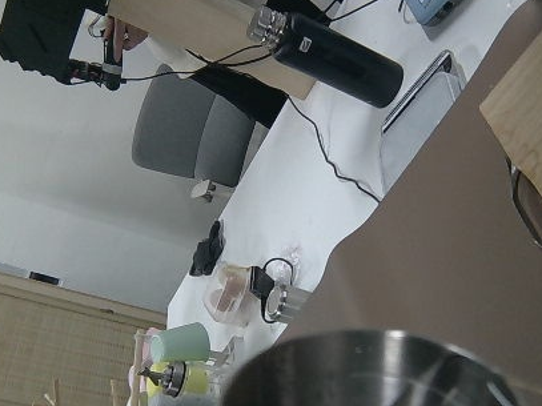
**The spot at pixel (56, 133) or the spot at pixel (473, 333), which one's closer?**
spot at pixel (473, 333)

**Which object, the spot at pixel (97, 200) or the spot at pixel (464, 300), has more distance to the camera?**
spot at pixel (97, 200)

**From where this photo was taken, how far away is the spot at pixel (87, 370), in inches? Digits only.**
78.9

**what depth is the spot at pixel (512, 266) at
Answer in inches. Digits only.**
17.3

**What's the range from the camera to the spot at pixel (167, 19), in inches? Digits only.**
43.9

**What is the direct line distance between the spot at pixel (167, 19) and the spot at pixel (97, 200), in inches? Digits only.**
72.1

**Give me the direct distance from the spot at pixel (473, 333) to the spot at pixel (464, 300). Answer in inches. Digits only.**
1.2

